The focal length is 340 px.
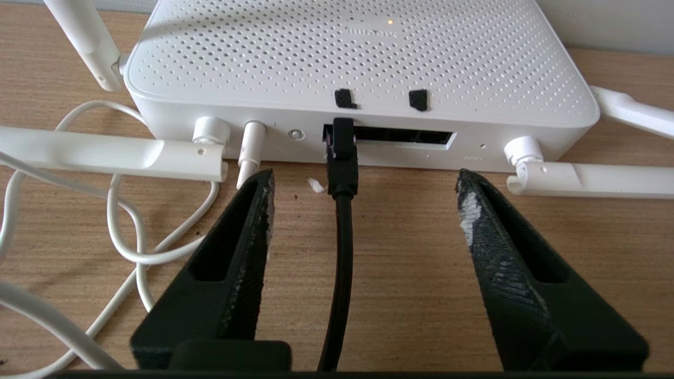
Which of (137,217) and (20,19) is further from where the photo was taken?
(20,19)

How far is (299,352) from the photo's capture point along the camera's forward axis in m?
0.119

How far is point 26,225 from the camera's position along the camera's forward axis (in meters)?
0.135

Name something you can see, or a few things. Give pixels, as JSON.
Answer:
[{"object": "ethernet cable", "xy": [342, 173]}]

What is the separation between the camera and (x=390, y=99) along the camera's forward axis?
13.8 centimetres

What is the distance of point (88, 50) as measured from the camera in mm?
138

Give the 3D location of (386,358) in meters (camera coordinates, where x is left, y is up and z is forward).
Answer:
(-0.018, -0.058, 0.121)

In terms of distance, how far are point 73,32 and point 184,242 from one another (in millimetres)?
91

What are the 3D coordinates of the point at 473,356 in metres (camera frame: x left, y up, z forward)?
(-0.049, -0.058, 0.122)

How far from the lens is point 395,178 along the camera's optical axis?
0.162 m

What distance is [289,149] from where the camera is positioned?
0.151 m

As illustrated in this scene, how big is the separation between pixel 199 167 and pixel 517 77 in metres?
0.139

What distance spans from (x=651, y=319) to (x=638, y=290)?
12 mm

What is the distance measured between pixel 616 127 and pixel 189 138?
0.763ft

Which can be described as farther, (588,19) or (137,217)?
(588,19)

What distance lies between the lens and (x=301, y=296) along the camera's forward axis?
12.9cm

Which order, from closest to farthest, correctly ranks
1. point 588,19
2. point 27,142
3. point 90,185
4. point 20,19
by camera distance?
1. point 27,142
2. point 90,185
3. point 20,19
4. point 588,19

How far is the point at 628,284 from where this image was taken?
14.3 cm
